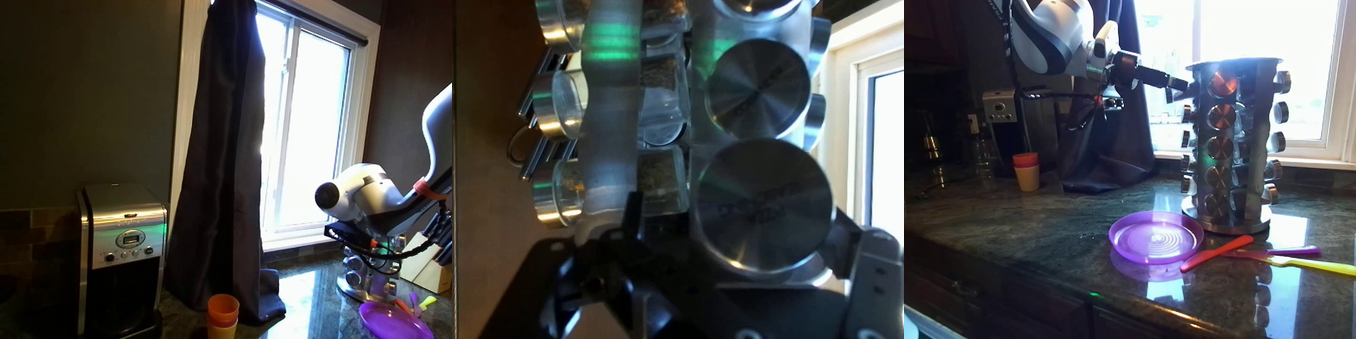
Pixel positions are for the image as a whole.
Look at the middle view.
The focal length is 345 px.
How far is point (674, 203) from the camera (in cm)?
21.3
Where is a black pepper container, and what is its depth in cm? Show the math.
Pixel: (764, 205)
Edge pixels: (694, 207), (832, 207)
Size in pixels = 832 - 694 = 138 px
Real size: about 4.6 cm
Distance from the camera = focal length * real size / size in pixels = 345 * 4.6 / 138 = 11.5 cm
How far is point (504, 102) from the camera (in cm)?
56.0
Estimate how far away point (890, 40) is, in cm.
49.3
